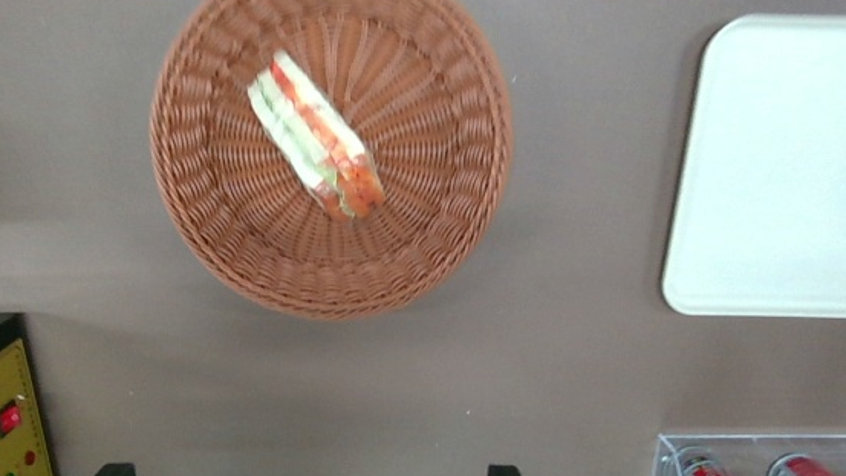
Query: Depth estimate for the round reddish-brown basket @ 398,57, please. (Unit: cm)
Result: Approximately 49.9 centimetres.
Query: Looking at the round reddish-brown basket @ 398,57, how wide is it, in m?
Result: Approximately 0.286 metres.
